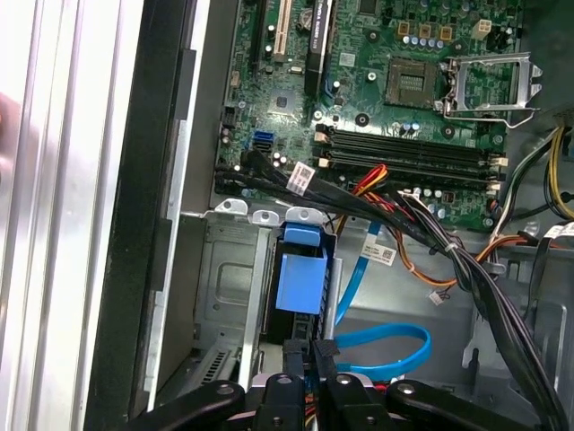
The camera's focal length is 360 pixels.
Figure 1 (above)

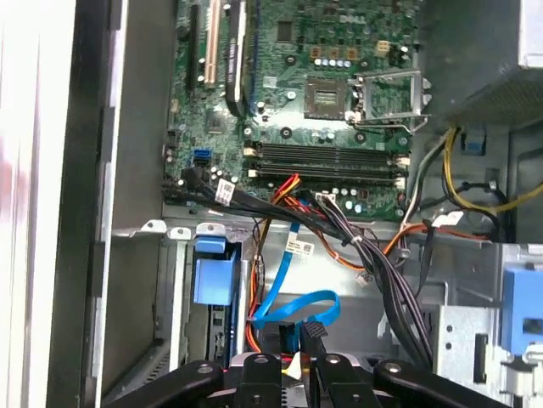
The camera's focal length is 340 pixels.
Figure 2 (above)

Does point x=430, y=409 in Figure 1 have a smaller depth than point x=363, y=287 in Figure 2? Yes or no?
Yes.

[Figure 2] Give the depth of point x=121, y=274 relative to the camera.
About 255 millimeters.

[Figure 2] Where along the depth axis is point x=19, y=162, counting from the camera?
About 364 millimeters.

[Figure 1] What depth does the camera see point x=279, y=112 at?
About 311 millimeters.

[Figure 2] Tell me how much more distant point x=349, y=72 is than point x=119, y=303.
About 95 millimeters.

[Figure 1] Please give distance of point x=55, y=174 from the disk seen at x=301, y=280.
About 287 millimeters.

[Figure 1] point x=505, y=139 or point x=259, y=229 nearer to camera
Point x=259, y=229.

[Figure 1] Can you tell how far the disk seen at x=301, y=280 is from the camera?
About 168 millimeters.

